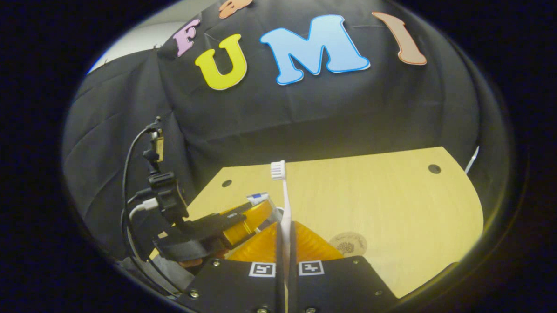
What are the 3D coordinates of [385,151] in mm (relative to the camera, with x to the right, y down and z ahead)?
(443, -26, 508)

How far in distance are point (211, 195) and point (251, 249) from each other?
2.060ft

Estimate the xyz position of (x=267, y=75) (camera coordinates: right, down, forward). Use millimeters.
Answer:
(-50, -392, 551)

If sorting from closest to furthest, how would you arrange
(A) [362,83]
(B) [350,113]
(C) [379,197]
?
(C) [379,197] < (A) [362,83] < (B) [350,113]

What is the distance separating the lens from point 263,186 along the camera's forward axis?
1.925ft

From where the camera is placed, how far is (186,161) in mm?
986

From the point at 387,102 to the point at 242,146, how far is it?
72.1 cm

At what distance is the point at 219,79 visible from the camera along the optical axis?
0.639m

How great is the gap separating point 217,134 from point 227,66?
0.444 m

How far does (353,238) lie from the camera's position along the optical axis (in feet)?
0.890

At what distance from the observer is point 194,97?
74.3 cm

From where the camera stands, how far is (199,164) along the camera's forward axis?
1.034 meters

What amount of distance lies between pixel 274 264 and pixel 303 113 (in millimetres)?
587

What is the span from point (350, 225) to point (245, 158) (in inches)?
26.33

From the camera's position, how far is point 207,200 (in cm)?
59.6

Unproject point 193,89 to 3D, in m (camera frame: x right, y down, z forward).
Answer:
(-0.526, -0.463, 0.720)

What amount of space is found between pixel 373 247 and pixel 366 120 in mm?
477

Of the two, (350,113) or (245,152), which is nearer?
(350,113)

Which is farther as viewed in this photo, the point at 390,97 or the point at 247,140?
the point at 247,140

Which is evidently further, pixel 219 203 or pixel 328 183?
pixel 219 203

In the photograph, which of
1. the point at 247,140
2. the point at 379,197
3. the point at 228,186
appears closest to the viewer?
the point at 379,197

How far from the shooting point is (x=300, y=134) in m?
0.632

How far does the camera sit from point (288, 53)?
45.9 centimetres
